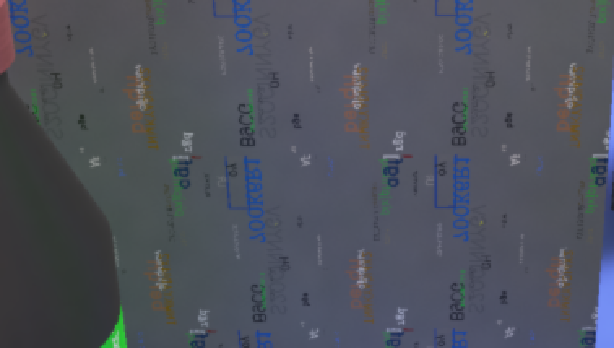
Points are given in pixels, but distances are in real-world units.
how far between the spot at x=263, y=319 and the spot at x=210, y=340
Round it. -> About 2 centimetres
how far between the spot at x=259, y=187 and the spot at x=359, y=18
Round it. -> About 6 centimetres
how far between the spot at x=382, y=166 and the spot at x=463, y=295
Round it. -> About 5 centimetres
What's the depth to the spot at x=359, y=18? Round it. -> About 39 centimetres
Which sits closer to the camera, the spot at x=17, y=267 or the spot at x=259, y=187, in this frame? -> The spot at x=17, y=267
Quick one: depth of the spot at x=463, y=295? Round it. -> About 43 centimetres
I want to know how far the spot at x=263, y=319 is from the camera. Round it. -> About 44 centimetres
